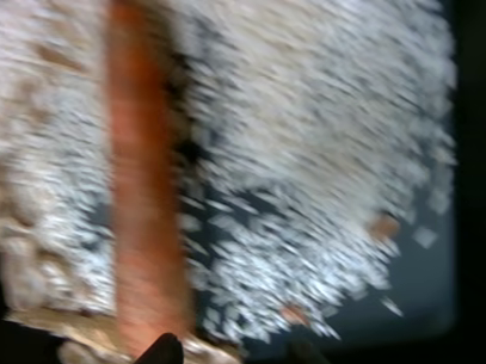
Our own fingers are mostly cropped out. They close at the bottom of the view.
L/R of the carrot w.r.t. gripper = Left.
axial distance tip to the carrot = 3.3 centimeters.
